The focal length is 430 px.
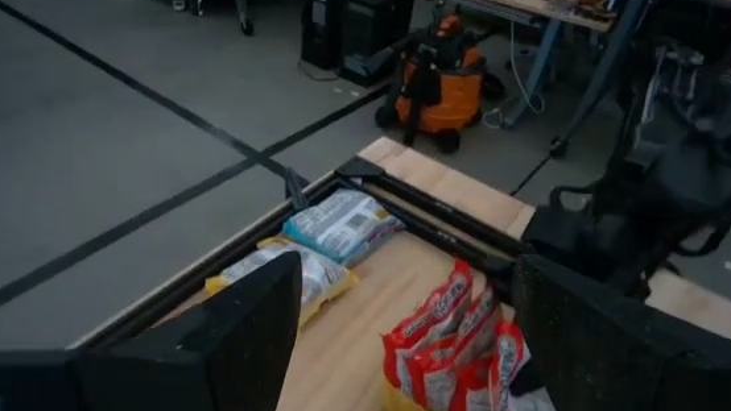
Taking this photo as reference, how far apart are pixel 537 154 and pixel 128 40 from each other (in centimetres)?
272.2

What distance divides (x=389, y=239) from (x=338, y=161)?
60.73 inches

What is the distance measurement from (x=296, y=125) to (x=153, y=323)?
1.930 meters

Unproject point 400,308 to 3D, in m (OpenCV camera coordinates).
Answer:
(0.042, 0.123, 0.511)

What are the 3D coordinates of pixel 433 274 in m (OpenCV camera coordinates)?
(0.089, 0.090, 0.556)

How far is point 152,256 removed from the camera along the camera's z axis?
1545 millimetres

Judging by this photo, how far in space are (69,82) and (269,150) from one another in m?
1.277

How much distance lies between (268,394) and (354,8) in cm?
269.1

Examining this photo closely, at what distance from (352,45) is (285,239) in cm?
233.8

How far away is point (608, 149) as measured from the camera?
2.444 meters

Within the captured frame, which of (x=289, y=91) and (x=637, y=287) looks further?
(x=289, y=91)

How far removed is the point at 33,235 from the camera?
1559mm

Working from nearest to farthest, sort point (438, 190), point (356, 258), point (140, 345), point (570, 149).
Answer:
point (140, 345)
point (356, 258)
point (438, 190)
point (570, 149)

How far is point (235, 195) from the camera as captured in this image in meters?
1.828

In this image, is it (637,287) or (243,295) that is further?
(637,287)

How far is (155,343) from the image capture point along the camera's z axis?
0.202ft

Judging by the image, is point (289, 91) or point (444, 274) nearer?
point (444, 274)

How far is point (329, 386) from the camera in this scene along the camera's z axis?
429 mm

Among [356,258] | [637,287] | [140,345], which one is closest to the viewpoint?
[140,345]

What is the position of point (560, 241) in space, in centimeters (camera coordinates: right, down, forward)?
(15.3, 2.8, 33.1)

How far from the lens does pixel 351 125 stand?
236.5cm

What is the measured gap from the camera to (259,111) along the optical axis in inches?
93.65

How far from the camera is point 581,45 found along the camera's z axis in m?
2.991
